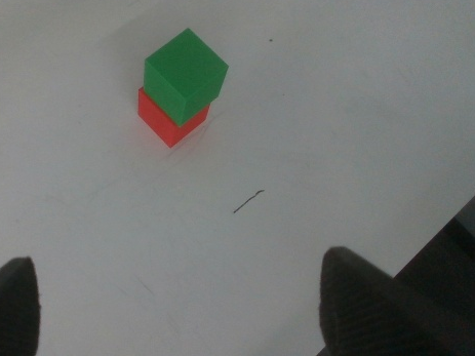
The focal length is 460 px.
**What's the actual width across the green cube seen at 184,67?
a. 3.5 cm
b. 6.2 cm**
b.

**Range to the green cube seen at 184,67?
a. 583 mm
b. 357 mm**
b.

